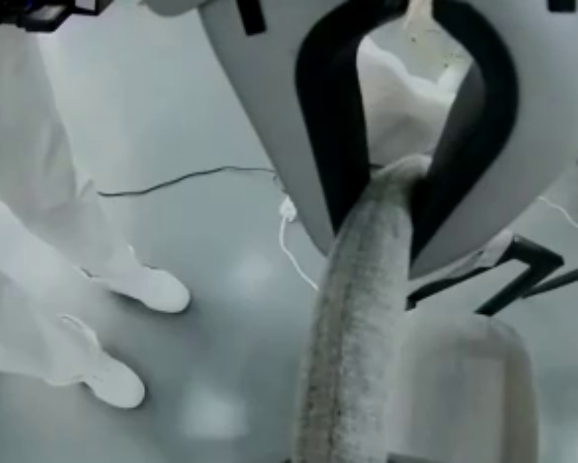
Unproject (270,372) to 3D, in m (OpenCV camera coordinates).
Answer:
(-0.063, 0.396, 0.787)

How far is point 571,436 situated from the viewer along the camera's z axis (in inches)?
30.00

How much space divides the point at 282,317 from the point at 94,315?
0.570m

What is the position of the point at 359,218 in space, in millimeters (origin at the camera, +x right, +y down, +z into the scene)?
(24, -5, 104)

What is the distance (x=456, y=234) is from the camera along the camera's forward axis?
8.0cm

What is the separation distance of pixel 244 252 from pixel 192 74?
102.0 centimetres

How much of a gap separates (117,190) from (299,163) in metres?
1.130

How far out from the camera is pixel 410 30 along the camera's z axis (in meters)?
2.486

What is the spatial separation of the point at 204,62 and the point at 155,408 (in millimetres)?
1566

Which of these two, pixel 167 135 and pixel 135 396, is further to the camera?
pixel 167 135

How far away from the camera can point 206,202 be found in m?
1.056

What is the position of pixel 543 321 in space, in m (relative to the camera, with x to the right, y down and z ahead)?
(1.191, 0.372, 1.047)

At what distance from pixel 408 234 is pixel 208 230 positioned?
0.956 meters

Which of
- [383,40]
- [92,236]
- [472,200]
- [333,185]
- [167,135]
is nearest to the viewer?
[472,200]

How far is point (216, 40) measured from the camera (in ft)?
0.262

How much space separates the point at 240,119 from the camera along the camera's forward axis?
4.285 feet

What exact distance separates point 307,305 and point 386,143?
70.4 cm

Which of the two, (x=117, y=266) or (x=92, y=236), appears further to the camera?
(x=117, y=266)

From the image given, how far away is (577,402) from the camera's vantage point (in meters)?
0.850

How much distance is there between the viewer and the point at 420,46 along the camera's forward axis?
92.71 inches

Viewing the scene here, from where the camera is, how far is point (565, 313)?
1.096 metres

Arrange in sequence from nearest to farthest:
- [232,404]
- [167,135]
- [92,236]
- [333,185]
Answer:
1. [333,185]
2. [92,236]
3. [232,404]
4. [167,135]

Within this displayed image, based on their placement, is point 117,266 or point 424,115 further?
point 424,115
